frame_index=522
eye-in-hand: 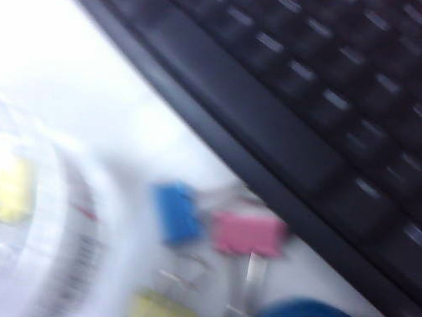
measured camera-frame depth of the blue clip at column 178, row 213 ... 157 mm
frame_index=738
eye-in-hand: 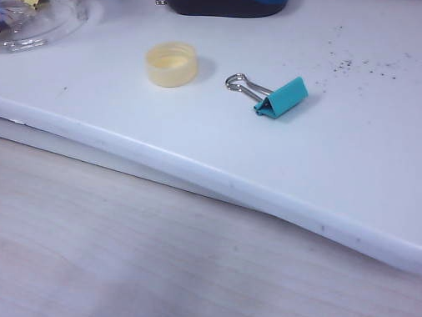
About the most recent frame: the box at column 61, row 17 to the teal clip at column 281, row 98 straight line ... 179 mm
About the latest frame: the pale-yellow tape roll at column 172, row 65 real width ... 32 mm
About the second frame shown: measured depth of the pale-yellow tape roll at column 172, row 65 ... 243 mm
